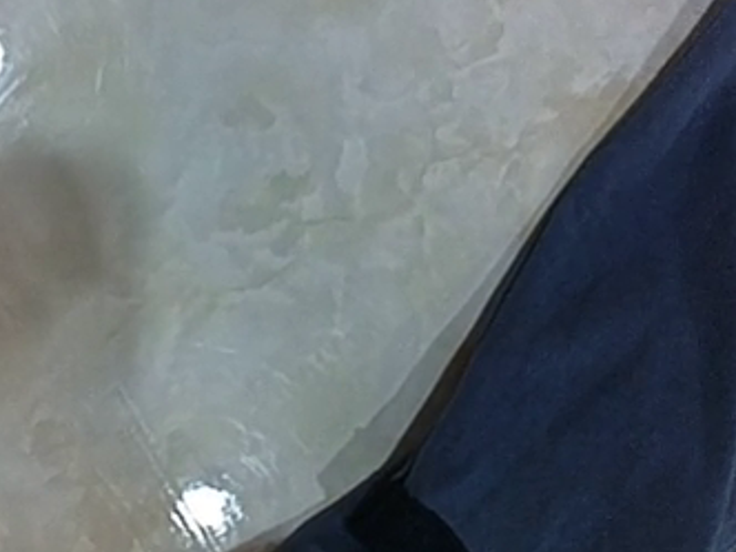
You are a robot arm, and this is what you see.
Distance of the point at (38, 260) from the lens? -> Its depth is about 0.145 meters.
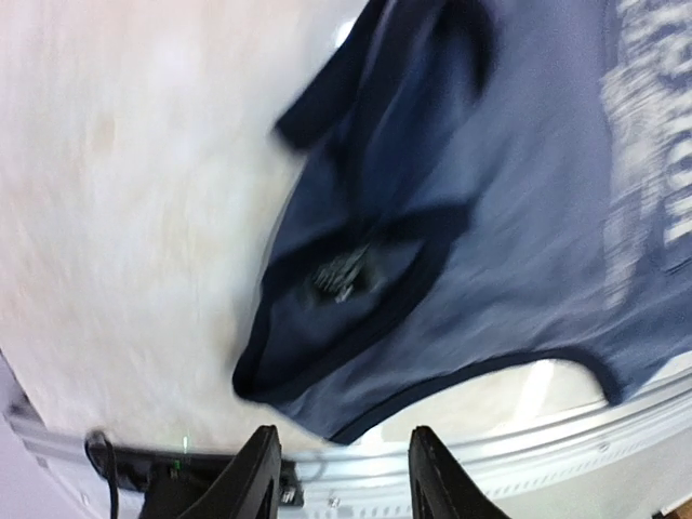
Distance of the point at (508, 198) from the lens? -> Its depth is about 0.179 meters.
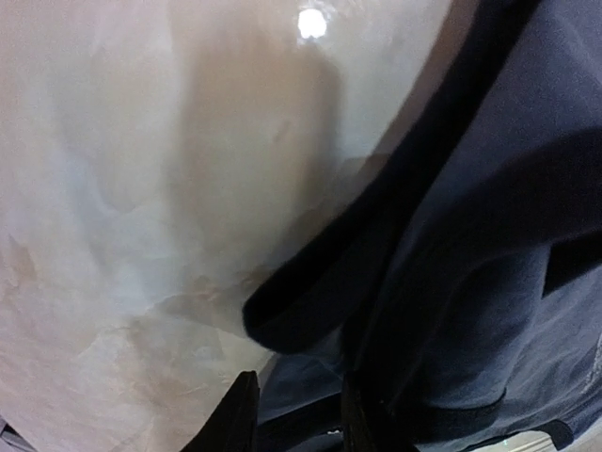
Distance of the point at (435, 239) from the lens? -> Its depth is about 0.076 meters.
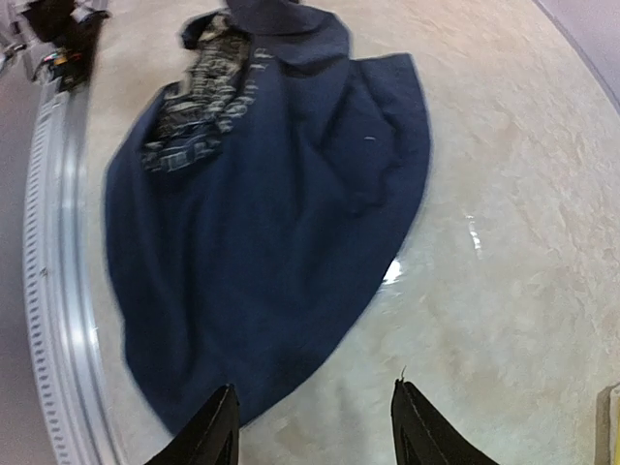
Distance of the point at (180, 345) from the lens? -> Its depth is about 0.264 meters.
